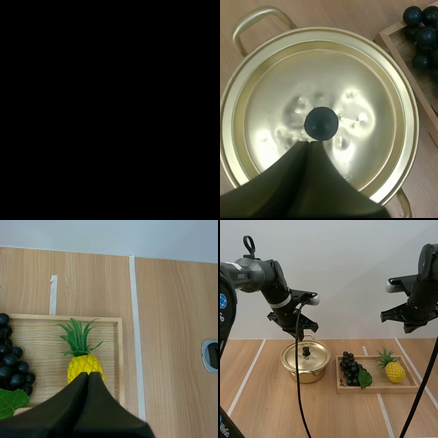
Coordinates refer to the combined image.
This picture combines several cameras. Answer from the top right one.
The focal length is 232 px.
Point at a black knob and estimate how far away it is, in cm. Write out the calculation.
Location: (321, 122)
Edges: (307, 116), (337, 131)
Apparent span = sqrt((337 - 307)^2 + (131 - 116)^2) = 34 px
Actual span ≈ 2.5 cm
Distance = focal length * actual span / apparent span = 232 * 2.5 / 34 = 17.1 cm
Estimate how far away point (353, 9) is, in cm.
28.5
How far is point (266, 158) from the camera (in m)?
0.20
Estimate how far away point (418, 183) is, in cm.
27.0
